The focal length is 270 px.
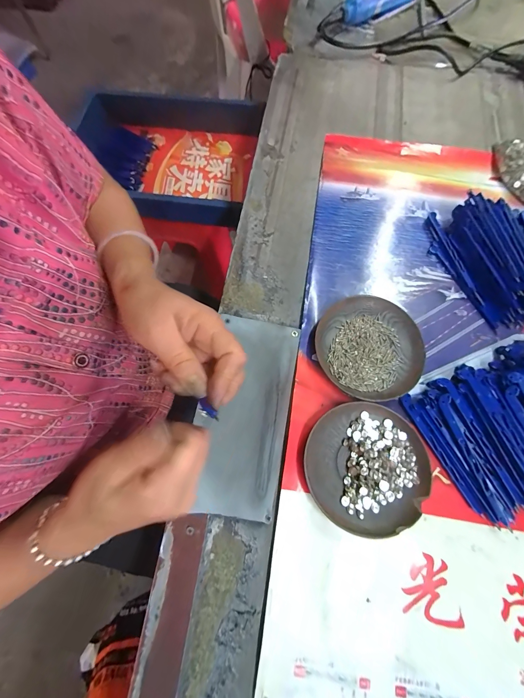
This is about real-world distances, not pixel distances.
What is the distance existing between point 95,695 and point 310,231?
89.5cm

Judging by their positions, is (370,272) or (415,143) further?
(415,143)

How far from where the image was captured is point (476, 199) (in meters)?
0.34

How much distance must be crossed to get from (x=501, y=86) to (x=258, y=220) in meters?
0.50

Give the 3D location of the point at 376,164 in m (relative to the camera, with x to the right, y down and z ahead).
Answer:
(0.170, -0.274, 0.403)

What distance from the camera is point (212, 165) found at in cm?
63.2

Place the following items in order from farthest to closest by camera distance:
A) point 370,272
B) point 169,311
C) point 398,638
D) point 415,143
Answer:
point 415,143
point 370,272
point 398,638
point 169,311

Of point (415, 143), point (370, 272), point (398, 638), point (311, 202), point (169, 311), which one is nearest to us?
point (169, 311)

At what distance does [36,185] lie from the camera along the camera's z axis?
0.650 ft

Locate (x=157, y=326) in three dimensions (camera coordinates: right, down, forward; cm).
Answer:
(-7.5, -1.6, 19.7)

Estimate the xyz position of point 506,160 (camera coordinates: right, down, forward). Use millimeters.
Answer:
(347, -267, 386)

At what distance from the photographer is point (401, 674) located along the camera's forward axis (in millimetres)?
221

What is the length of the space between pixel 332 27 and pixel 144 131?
449 millimetres

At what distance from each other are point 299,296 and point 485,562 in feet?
1.03

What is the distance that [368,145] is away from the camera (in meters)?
0.41

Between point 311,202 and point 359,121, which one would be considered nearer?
point 311,202

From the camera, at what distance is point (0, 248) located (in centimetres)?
18.6

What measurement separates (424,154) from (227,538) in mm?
566

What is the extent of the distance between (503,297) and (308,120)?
0.38 meters

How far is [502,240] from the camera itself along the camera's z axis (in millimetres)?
317

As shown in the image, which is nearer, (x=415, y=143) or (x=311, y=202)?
(x=311, y=202)

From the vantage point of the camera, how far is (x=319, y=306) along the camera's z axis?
1.070 ft

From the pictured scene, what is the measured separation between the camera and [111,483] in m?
0.17
